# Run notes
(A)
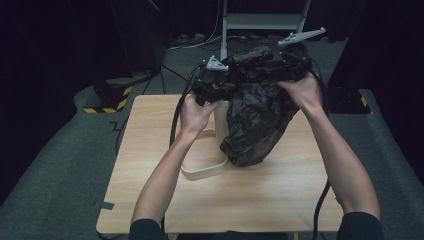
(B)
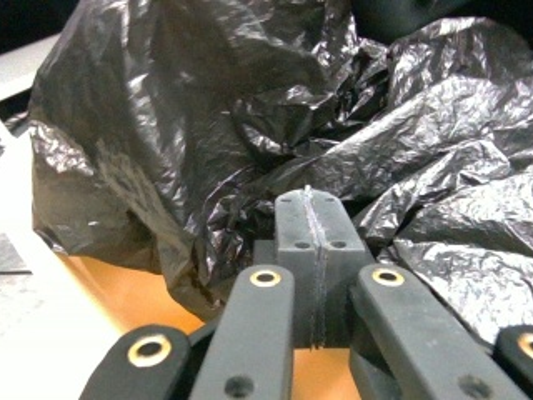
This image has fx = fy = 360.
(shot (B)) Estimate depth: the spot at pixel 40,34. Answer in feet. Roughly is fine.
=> approximately 5 feet
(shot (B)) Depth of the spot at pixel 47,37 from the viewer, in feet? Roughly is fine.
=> approximately 5 feet
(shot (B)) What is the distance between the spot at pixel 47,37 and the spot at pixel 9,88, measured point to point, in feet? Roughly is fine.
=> approximately 1 foot
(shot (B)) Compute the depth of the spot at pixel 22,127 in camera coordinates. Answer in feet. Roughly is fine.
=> approximately 6 feet
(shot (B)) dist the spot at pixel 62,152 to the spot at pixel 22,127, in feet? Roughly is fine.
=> approximately 6 feet
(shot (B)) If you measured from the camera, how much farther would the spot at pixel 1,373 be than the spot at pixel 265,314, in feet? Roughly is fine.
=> approximately 1 foot
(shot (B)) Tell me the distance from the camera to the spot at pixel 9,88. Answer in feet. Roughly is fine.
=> approximately 5 feet
